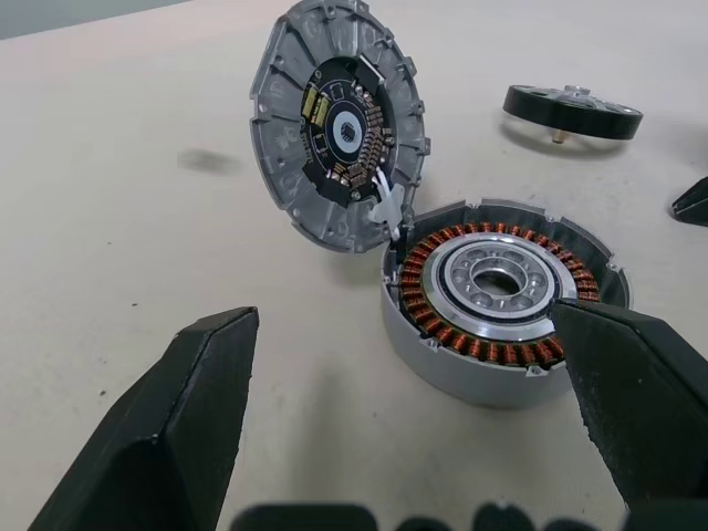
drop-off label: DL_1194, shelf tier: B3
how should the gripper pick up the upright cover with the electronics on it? Hold it gently by the outer rim and keep off the circuit board and the white connector.
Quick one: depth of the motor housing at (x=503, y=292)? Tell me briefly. Roughly 7.1 inches.
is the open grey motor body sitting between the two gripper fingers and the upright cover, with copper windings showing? Yes, copper-coloured windings are visible in a ring inside the open body.
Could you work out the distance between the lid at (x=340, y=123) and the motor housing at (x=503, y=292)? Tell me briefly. Roughly 3.7 inches.
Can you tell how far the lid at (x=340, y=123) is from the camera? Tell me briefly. That's 6.6 inches.
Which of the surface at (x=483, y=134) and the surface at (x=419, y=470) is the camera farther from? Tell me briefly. The surface at (x=483, y=134) lies farther out.
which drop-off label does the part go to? DL_1194
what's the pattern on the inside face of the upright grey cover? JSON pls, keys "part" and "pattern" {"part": "upright grey cover", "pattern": "raised radial ribs"}
